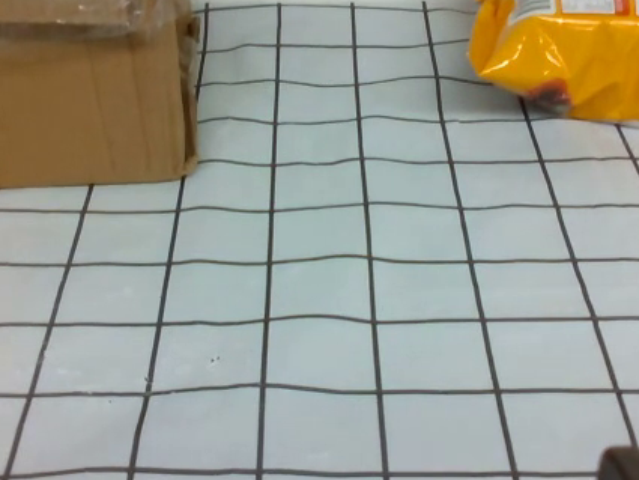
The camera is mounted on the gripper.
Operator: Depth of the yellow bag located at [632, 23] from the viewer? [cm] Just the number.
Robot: 48.9
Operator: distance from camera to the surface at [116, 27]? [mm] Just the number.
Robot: 409
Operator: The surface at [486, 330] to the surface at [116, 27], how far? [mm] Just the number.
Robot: 215
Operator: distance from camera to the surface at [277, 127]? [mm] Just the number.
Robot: 531
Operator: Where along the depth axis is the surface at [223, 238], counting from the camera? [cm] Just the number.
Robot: 45.8
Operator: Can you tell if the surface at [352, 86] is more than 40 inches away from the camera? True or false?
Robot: False.
